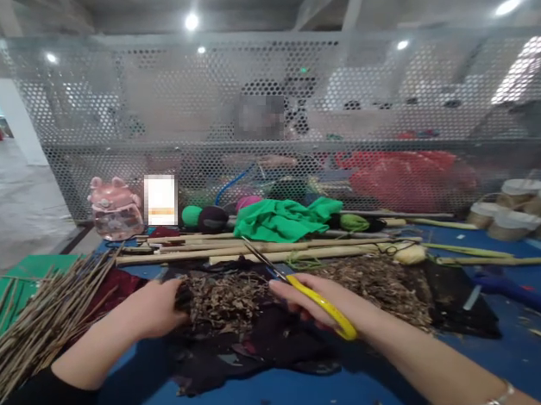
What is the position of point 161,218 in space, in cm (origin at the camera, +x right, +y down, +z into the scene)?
(-26.7, 4.7, 62.4)

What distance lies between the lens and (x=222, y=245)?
1.758ft

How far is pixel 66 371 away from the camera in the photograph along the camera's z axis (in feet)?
0.57

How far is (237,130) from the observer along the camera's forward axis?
128.9 centimetres

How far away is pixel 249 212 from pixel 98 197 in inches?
13.08

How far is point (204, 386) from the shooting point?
0.892 feet

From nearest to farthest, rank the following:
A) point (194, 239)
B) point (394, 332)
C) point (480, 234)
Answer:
point (394, 332) → point (194, 239) → point (480, 234)

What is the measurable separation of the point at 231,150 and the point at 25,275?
0.98 meters

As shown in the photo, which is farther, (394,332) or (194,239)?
(194,239)

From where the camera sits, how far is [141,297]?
10.38 inches

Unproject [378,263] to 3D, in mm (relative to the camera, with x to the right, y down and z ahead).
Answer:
(190, 151, 539)

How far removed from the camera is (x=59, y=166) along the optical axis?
57.9 centimetres

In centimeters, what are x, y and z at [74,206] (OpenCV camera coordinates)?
(-51.7, 0.6, 62.6)

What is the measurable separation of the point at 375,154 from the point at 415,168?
0.12 meters

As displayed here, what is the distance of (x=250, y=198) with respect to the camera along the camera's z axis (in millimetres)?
647

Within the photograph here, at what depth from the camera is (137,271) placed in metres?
0.46

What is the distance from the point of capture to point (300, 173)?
1116mm

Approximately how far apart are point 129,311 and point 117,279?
0.783 ft

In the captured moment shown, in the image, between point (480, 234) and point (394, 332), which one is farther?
point (480, 234)

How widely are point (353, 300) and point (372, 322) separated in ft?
0.10

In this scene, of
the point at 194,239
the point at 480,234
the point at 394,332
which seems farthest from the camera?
the point at 480,234

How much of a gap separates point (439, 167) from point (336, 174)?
326mm
